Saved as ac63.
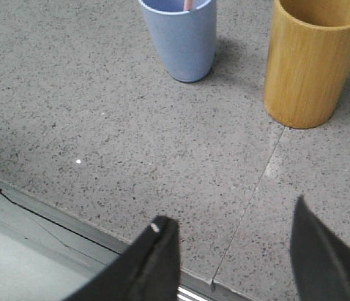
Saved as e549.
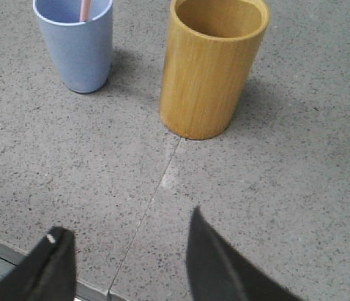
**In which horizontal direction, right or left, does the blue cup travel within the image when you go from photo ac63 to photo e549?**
Left

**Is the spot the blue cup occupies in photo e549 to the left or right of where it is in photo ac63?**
Left

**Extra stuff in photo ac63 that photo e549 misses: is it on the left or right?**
Left

